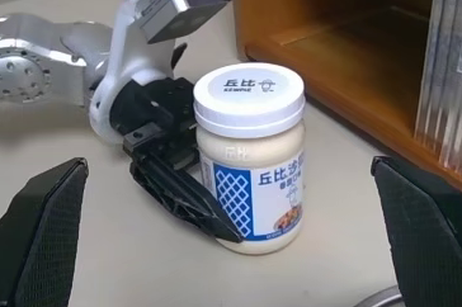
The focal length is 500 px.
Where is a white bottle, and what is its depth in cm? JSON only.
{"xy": [250, 103], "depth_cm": 23.7}
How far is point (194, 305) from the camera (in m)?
0.26
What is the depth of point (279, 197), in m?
0.26
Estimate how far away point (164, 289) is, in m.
0.27
